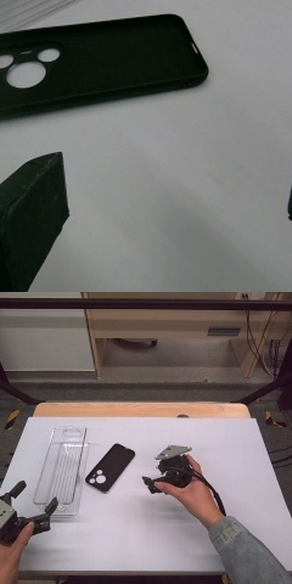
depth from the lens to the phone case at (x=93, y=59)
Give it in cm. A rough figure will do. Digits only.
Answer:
23
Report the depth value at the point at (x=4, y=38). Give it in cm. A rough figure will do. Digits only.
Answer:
23
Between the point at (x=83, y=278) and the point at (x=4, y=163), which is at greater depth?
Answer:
point at (x=4, y=163)
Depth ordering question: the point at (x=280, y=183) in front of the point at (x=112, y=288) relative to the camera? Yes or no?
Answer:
No.
